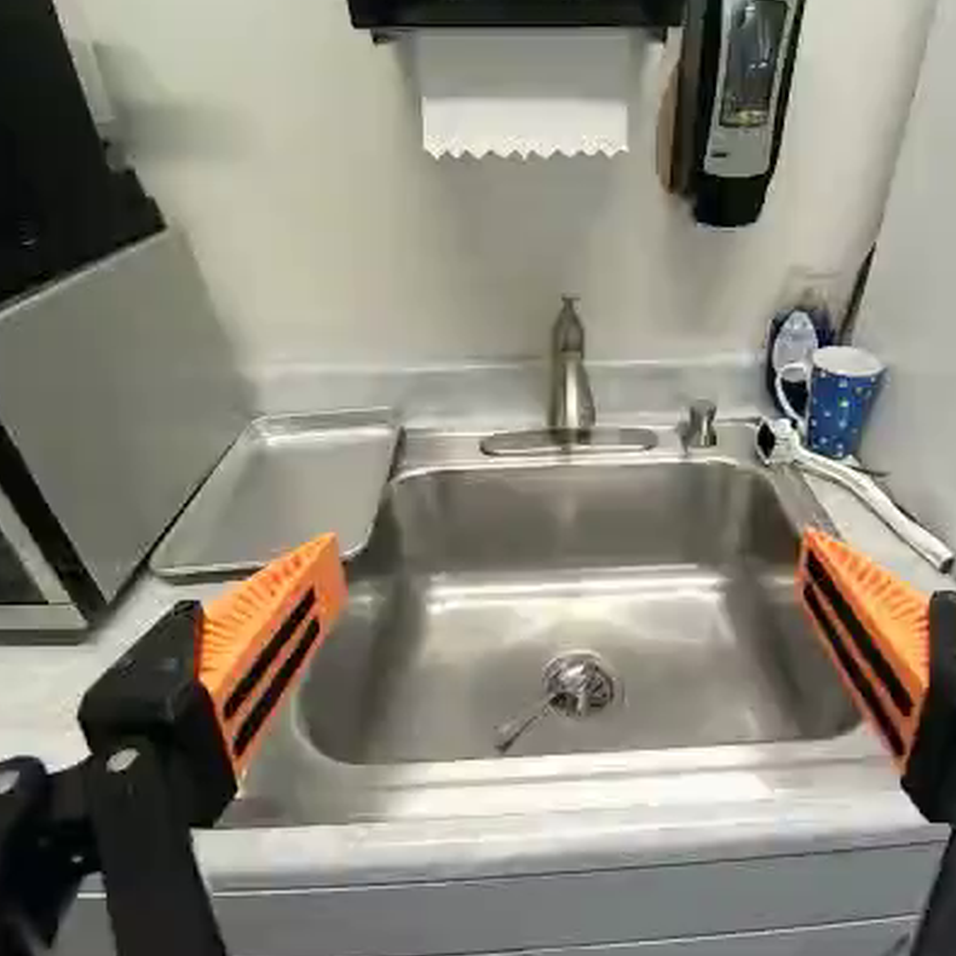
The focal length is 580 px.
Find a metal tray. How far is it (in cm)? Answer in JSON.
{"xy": [303, 478], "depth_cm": 80.6}
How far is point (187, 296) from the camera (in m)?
0.732
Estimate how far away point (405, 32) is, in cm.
53.0
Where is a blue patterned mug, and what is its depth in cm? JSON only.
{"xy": [845, 373], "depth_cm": 74.0}
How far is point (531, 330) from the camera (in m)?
0.883
